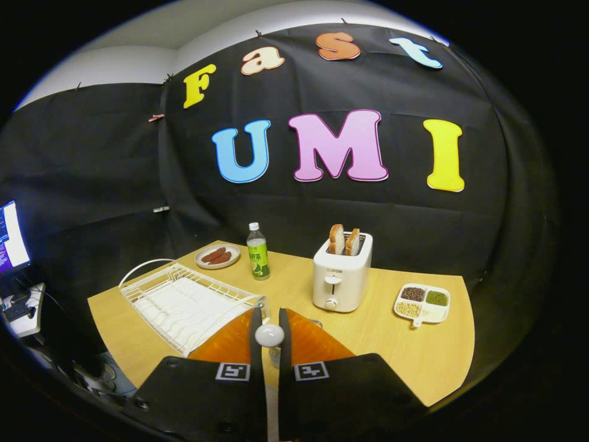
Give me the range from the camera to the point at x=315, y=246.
That's 801 mm.

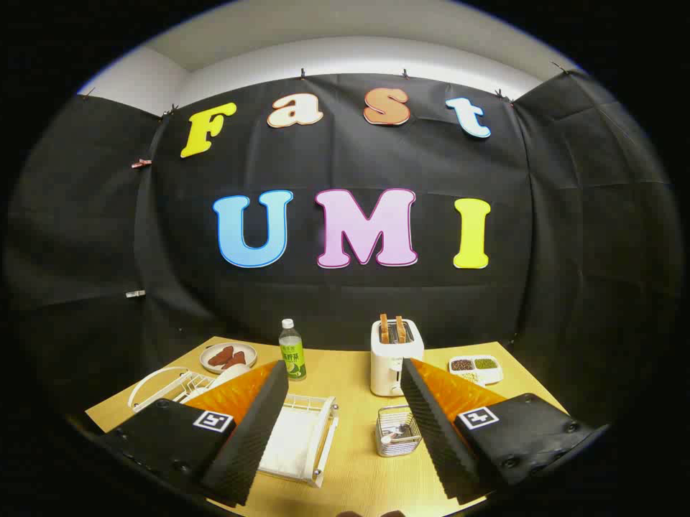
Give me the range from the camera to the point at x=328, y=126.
That's 752 mm.

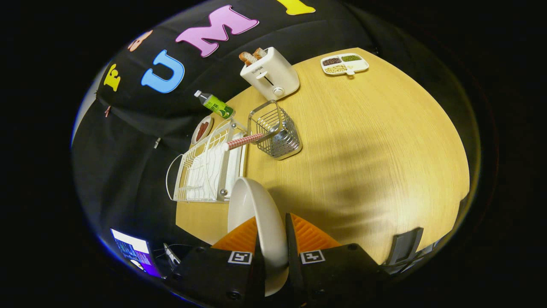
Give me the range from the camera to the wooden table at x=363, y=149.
That's 209 mm.

